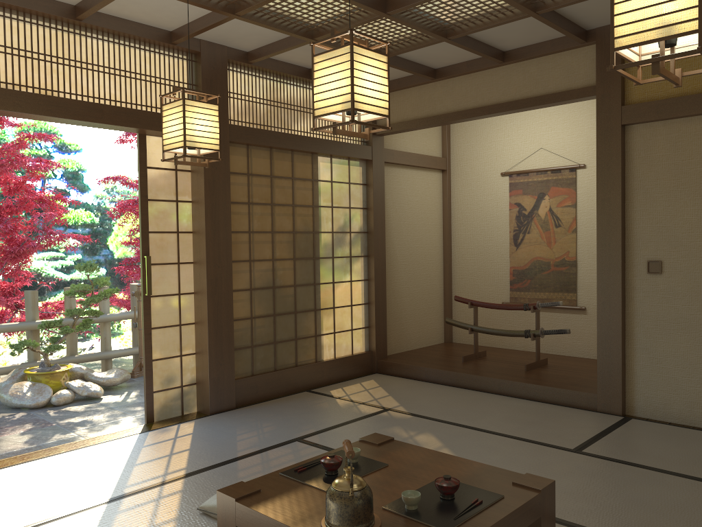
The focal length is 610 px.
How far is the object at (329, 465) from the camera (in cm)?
268.0
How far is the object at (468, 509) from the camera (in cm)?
229.5
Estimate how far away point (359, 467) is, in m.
2.733
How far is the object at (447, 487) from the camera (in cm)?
240.8
